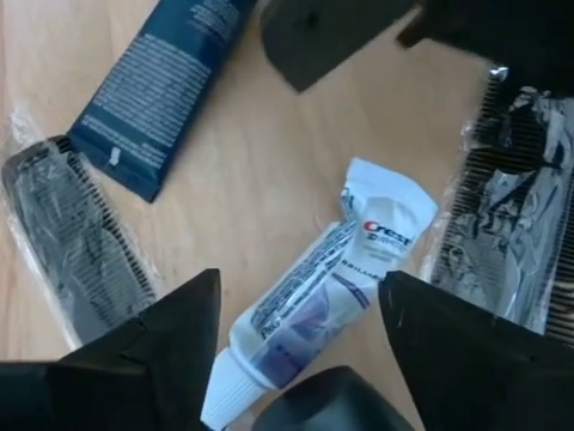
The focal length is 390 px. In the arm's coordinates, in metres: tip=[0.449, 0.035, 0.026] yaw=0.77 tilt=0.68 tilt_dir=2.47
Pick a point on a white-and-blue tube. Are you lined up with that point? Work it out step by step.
White-and-blue tube: pixel (322, 285)
Going straight down, the gripper lands at: (301, 290)
Gap right in the image ≈ 0.006 m
Gap up in the image ≈ 0.001 m
Image right, in the arm's axes = (cos(yaw), sin(yaw)) = (cos(0.77), sin(0.77)) = (0.718, 0.696)
Image up, in the arm's axes = (-sin(yaw), cos(yaw)) = (-0.696, 0.718)
Move = gap right × image right + gap up × image up = 0.006 × (0.718, 0.696) + 0.001 × (-0.696, 0.718) = (0.004, 0.005) m
Goal = tip + move = (0.449, 0.035) + (0.004, 0.005) = (0.453, 0.040) m
Distance to move = √(0.004² + 0.005²) = 0.006 m
Lined up (within 0.02 m)? 0.006 < 0.02, so yes
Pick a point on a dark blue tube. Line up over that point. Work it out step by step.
Dark blue tube: pixel (165, 86)
Going straight down, the gripper lands at: (301, 290)
Gap right in the image ≈ -0.046 m
Gap up in the image ≈ 0.071 m
Image right, in the arm's axes = (cos(yaw), sin(yaw)) = (cos(0.77), sin(0.77)) = (0.718, 0.696)
Image up, in the arm's axes = (-sin(yaw), cos(yaw)) = (-0.696, 0.718)
Move = gap right × image right + gap up × image up = -0.046 × (0.718, 0.696) + 0.071 × (-0.696, 0.718) = (-0.082, 0.019) m
Goal = tip + move = (0.449, 0.035) + (-0.082, 0.019) = (0.367, 0.054) m
Distance to move = √((-0.082)² + 0.019²) = 0.084 m
Lined up already (within 0.02 m)? 0.084 ≥ 0.02, so no
